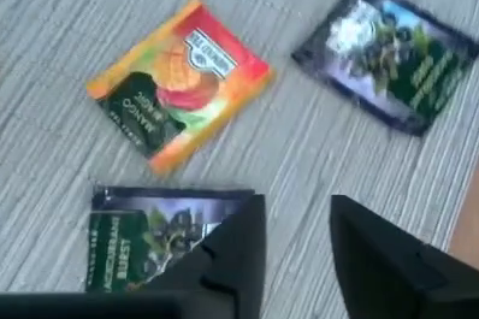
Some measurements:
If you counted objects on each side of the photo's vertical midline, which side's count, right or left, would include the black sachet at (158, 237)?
left
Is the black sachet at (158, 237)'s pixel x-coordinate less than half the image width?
yes
